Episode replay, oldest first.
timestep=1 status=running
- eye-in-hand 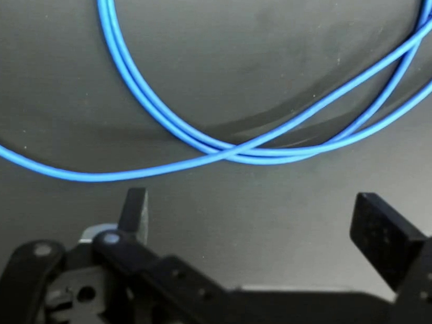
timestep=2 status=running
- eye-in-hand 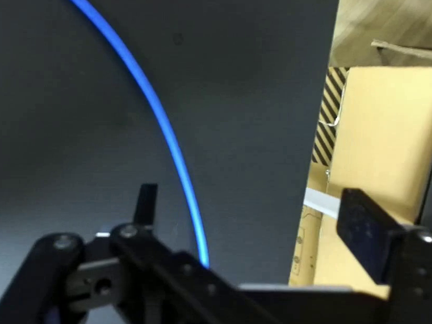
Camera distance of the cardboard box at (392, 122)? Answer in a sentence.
The camera's distance to the cardboard box at (392, 122) comes out to 106.4 centimetres.

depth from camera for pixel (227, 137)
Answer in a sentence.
Pixel (227, 137) lies at roughly 26.8 centimetres from the camera.

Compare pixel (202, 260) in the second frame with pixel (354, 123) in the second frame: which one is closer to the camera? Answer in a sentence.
Weighing pixel (202, 260) in the second frame against pixel (354, 123) in the second frame for camera distance, the nearer is pixel (202, 260) in the second frame.

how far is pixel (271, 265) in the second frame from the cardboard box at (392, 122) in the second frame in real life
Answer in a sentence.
From the cardboard box at (392, 122) in the second frame to pixel (271, 265) in the second frame it is 87.2 centimetres.

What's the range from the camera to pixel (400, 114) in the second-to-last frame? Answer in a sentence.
Pixel (400, 114) in the second-to-last frame appears at a camera distance of 30.4 centimetres.

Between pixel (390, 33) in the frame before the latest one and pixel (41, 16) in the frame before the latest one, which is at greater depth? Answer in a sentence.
Of pixel (390, 33) in the frame before the latest one and pixel (41, 16) in the frame before the latest one, the more distant from the viewpoint is pixel (390, 33) in the frame before the latest one.

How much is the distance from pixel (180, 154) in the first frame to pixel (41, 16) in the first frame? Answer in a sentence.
The real-world distance between pixel (180, 154) in the first frame and pixel (41, 16) in the first frame is approximately 13.2 centimetres.

